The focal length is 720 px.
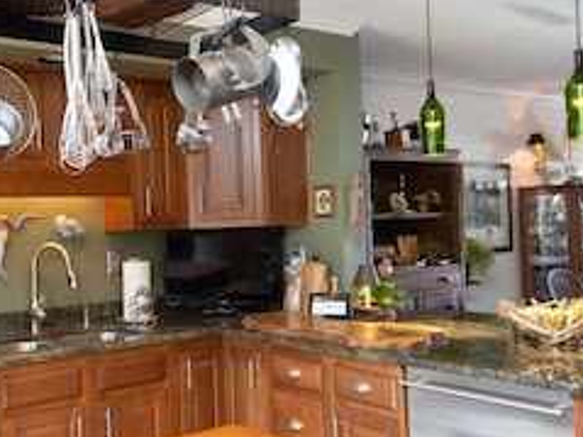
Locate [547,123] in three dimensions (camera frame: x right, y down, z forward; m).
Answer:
(2.25, -0.86, 6.97)

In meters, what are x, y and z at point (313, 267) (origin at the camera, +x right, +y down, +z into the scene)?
(0.09, 0.25, 3.79)

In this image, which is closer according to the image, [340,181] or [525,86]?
[340,181]

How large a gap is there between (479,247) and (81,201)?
3.30m

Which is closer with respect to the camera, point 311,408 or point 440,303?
point 311,408

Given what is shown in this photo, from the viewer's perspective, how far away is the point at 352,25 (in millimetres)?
3926

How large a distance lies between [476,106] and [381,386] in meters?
3.99

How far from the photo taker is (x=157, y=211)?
3.68 metres

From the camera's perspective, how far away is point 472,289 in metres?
6.04

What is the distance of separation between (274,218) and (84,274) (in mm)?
1060

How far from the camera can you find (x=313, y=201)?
13.0ft

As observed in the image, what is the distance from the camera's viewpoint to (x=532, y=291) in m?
6.46

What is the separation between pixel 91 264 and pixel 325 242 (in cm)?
127

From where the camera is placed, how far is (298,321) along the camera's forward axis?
11.4ft

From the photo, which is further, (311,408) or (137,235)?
(137,235)

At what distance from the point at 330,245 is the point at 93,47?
8.73 feet

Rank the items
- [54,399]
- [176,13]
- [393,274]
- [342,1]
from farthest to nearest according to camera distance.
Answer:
[393,274] > [342,1] > [54,399] > [176,13]

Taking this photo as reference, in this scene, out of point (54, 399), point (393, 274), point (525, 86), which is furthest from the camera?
point (525, 86)

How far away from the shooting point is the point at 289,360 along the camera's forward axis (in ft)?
10.5

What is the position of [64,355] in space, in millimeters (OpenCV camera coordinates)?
(-962, 576, 2921)

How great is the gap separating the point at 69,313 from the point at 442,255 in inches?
112

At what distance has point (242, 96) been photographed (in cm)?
152

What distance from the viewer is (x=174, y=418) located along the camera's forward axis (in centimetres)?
335
